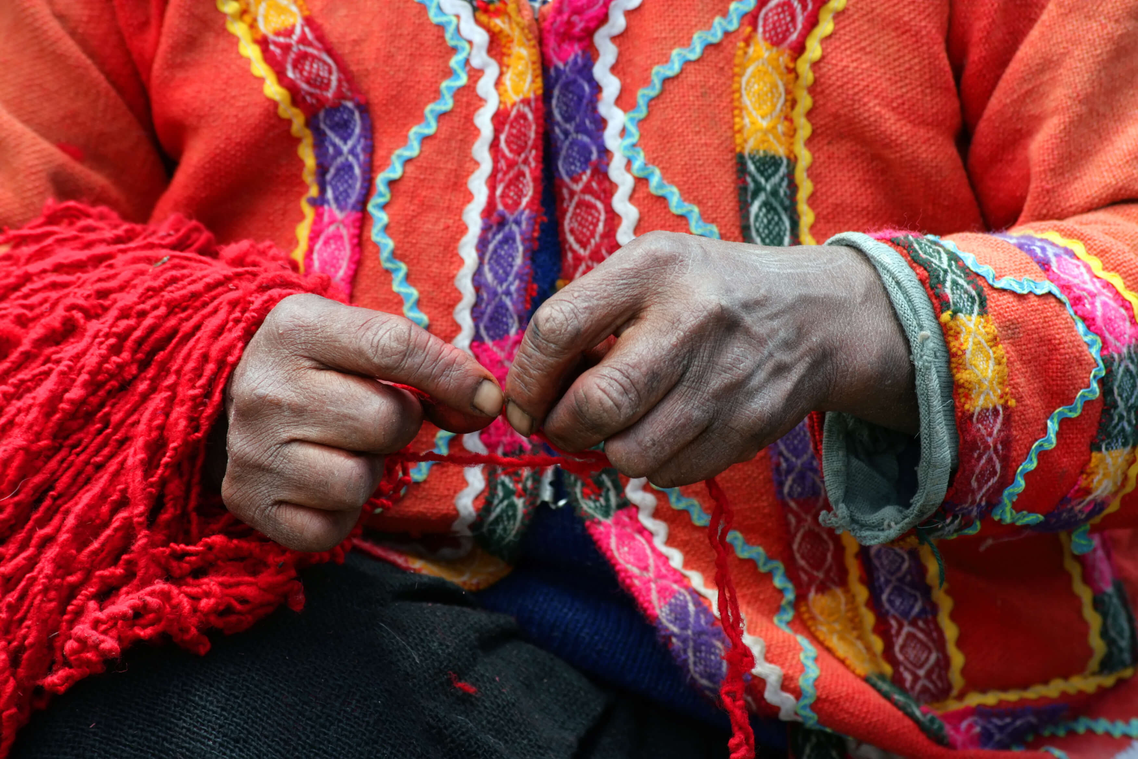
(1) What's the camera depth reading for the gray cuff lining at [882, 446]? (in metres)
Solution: 0.460
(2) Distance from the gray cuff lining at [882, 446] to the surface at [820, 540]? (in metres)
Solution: 0.066
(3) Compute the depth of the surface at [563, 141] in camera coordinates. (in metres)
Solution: 0.520
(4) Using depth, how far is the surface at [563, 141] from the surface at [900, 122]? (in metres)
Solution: 0.154
